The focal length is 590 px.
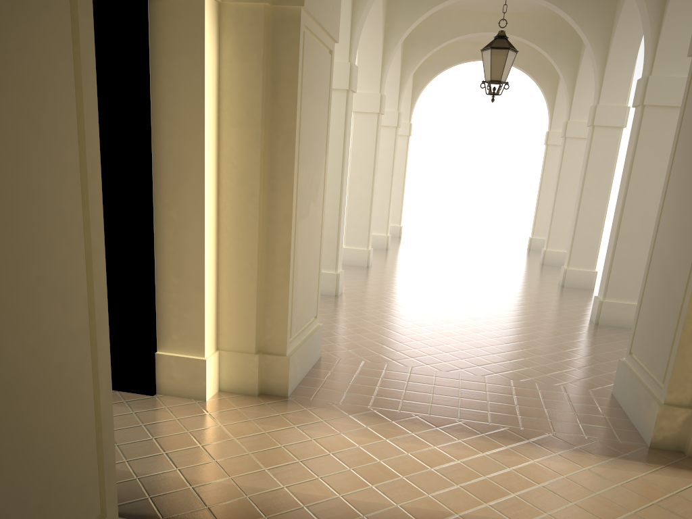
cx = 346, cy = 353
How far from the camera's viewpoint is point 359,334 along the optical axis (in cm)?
863

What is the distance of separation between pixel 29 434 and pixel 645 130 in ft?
33.0

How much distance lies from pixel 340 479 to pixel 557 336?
595 cm

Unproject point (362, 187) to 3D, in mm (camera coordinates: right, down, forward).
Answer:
(398, -3997, 14216)

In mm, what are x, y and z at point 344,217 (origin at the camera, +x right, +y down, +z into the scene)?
(-31, -2530, 11010)

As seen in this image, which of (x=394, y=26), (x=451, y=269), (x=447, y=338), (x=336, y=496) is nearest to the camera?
(x=336, y=496)

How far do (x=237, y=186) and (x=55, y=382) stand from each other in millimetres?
3511

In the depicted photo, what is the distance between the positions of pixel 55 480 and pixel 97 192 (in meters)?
1.26

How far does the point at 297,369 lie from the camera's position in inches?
250

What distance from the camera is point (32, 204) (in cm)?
219

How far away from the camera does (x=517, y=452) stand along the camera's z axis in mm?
5223

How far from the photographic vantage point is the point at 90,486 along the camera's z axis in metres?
2.80

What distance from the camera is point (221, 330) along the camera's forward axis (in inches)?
235

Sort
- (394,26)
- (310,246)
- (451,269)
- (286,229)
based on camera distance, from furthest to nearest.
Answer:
(451,269) → (394,26) → (310,246) → (286,229)

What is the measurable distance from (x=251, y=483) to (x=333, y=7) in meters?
4.80

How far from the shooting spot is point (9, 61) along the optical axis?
6.56 feet

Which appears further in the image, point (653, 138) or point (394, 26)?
point (394, 26)

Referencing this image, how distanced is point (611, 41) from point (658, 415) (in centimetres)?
1025

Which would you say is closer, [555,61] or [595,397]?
[595,397]

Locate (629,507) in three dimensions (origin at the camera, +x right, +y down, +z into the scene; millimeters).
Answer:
(2135, 1154, 4456)

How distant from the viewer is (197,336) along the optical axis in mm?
5704

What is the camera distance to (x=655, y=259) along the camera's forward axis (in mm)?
6144

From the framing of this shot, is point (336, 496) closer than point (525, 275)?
Yes
